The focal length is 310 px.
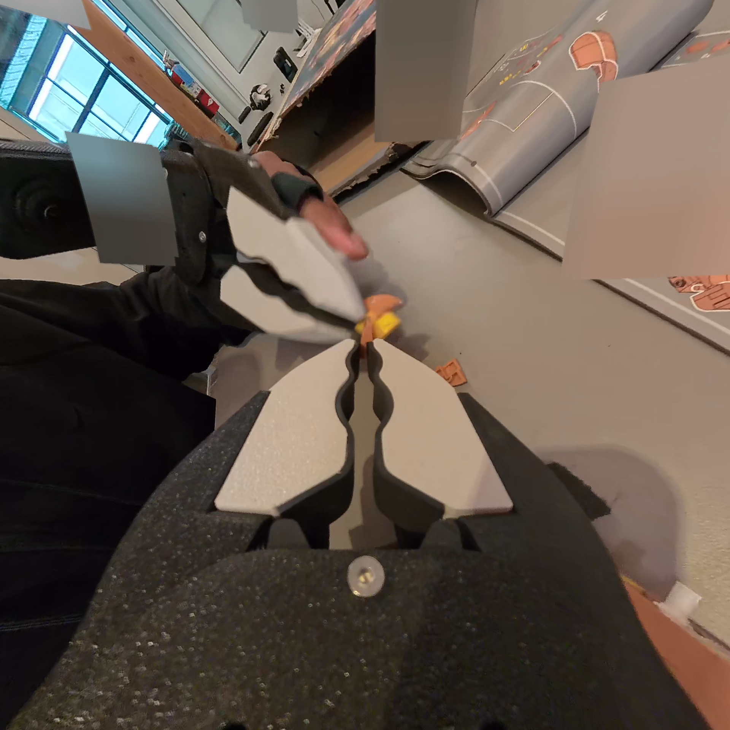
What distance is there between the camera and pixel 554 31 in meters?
0.207

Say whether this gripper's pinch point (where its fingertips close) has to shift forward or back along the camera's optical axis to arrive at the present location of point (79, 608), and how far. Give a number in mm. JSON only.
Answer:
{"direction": "forward", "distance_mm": 37}

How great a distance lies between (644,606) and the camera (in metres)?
0.075

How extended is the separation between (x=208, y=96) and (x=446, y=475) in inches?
124.02

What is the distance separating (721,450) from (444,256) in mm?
168

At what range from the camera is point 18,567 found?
0.175 meters

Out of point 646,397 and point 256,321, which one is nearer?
point 646,397

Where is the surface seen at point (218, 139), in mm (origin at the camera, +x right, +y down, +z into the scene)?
(-1136, -1741, 2368)

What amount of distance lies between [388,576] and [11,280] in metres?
0.452

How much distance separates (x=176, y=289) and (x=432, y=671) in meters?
0.397

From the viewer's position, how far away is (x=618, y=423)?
0.386 feet

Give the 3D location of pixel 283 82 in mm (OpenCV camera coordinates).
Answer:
(-446, -1542, 1673)

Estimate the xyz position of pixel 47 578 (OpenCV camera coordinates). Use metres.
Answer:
(-0.186, 0.125, 0.180)

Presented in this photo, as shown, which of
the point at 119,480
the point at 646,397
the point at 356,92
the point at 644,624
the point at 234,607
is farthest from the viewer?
the point at 356,92

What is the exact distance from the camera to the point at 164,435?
0.961 ft

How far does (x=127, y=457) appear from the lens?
0.821ft

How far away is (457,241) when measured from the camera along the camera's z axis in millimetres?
213

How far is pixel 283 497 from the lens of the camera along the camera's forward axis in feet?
0.214

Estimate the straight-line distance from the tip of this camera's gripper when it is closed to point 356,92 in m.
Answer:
0.542

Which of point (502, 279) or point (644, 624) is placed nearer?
point (644, 624)

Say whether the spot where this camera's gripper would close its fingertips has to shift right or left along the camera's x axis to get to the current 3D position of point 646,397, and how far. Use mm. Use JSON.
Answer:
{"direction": "right", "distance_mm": 107}

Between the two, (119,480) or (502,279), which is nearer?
(502,279)

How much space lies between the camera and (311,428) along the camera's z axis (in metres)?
0.082

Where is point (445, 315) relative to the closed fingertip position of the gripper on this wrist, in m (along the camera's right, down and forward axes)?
(0.051, -0.022, 0.050)

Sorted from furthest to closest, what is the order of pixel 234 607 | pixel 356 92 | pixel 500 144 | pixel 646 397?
pixel 356 92
pixel 500 144
pixel 646 397
pixel 234 607

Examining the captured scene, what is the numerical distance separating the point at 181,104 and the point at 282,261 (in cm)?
297.1

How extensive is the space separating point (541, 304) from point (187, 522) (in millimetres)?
170
